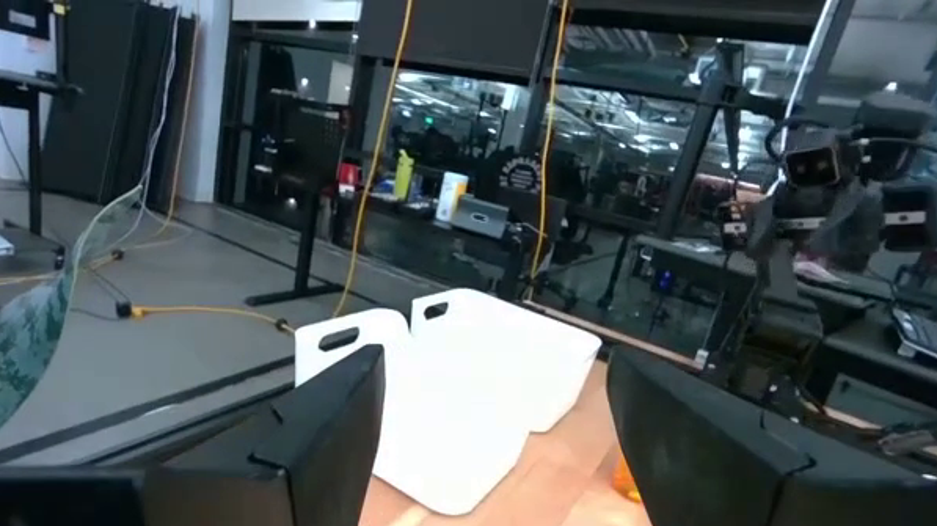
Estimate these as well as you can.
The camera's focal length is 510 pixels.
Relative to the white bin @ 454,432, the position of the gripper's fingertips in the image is higher.
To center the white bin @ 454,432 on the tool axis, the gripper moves 0.8 cm left and 23.5 cm down.
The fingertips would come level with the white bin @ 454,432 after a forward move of 30.5 cm.
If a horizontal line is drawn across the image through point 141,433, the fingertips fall above it.
